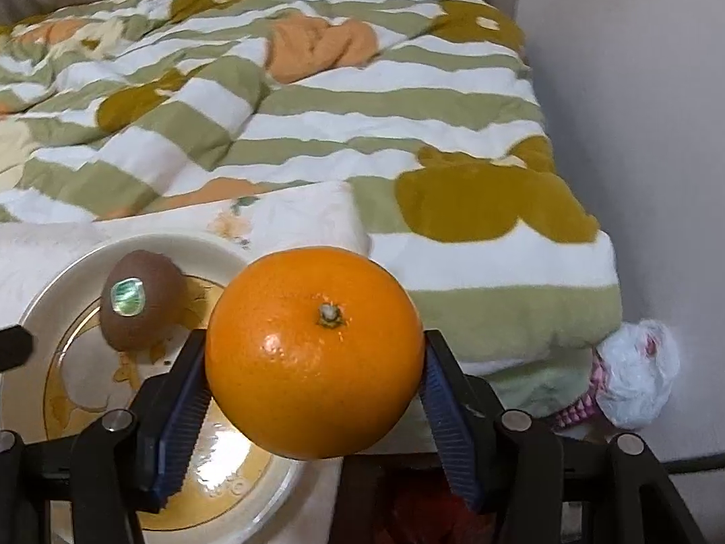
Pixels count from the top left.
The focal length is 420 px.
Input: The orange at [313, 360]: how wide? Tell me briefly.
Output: About 2.1 inches across.
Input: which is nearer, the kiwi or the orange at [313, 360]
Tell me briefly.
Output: The orange sits closer.
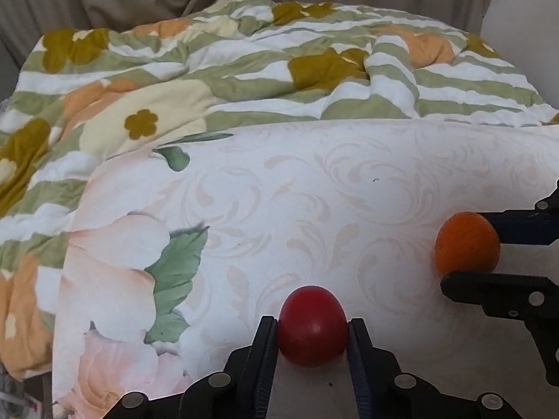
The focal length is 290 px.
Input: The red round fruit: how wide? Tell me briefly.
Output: About 1.1 inches across.
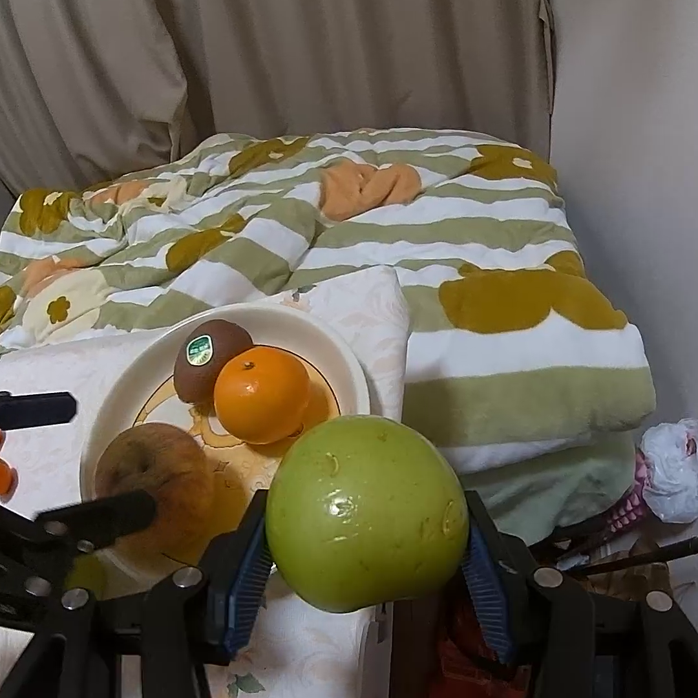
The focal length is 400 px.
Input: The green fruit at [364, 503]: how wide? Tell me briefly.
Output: About 2.0 inches across.
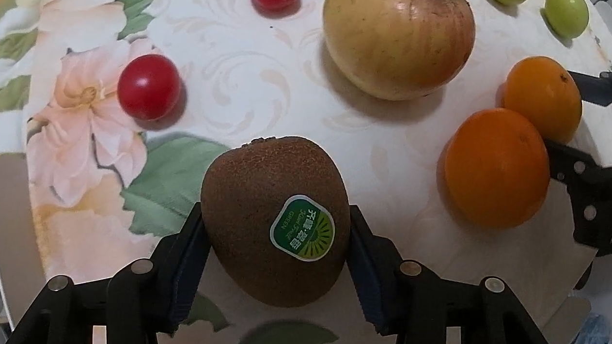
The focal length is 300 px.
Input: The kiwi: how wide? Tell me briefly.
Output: About 1.9 inches across.
